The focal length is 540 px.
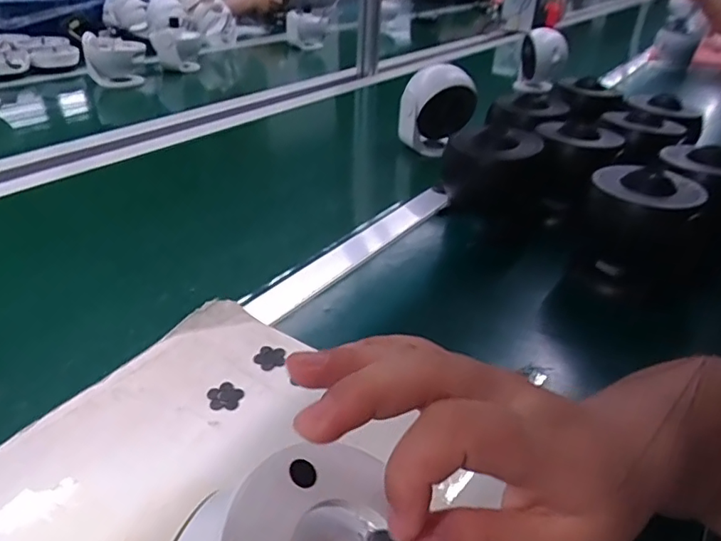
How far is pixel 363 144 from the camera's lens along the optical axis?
1393 mm

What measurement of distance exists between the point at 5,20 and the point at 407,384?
175.7 cm

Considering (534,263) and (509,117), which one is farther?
(509,117)

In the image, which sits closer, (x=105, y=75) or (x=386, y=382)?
(x=386, y=382)

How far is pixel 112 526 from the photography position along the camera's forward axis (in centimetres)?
31.6

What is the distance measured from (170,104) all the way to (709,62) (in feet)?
4.630

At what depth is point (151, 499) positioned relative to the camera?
332 mm

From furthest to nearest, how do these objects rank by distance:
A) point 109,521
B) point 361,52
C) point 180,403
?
point 361,52 → point 180,403 → point 109,521

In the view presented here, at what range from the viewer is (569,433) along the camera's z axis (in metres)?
0.168

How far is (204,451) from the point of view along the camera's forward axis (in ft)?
1.188

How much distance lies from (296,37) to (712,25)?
1.140m

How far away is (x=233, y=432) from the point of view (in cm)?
37.8

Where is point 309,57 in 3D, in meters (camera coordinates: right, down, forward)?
(-0.163, -0.678, 1.716)

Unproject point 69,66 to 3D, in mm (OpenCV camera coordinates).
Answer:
(-677, -474, 1254)

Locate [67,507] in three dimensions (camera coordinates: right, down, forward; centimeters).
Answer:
(-17.5, 14.2, 32.2)

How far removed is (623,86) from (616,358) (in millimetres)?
1047

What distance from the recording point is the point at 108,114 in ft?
4.050

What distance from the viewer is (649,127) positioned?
0.669 metres

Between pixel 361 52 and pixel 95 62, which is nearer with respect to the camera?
pixel 95 62

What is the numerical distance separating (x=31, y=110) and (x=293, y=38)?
76.9 centimetres

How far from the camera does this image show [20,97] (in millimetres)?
1192

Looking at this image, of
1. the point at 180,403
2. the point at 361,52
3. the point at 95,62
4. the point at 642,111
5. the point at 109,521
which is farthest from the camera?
the point at 361,52

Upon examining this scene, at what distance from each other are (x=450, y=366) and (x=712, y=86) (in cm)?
156.4
